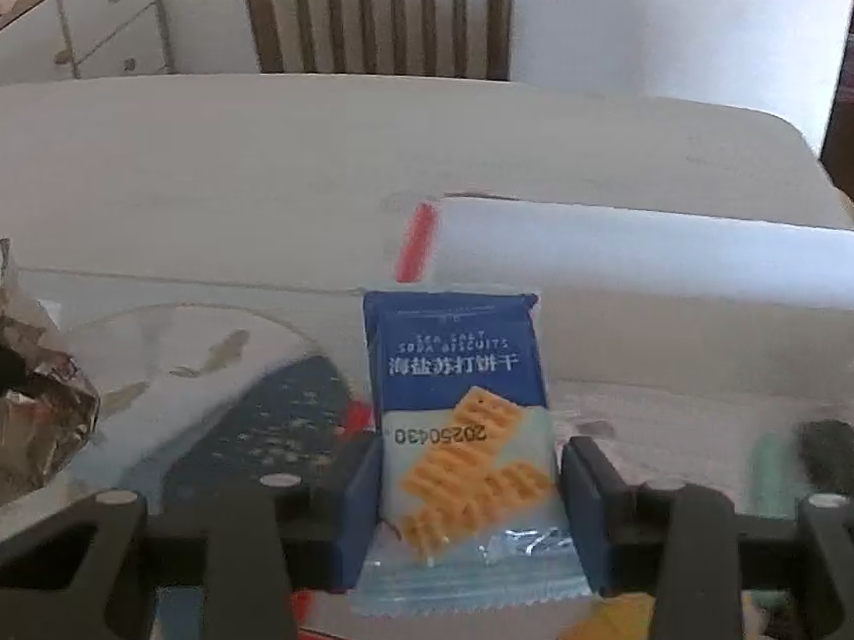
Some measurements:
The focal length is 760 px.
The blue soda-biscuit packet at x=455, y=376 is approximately 3 cm in width.
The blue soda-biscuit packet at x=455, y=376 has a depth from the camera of 16 cm.
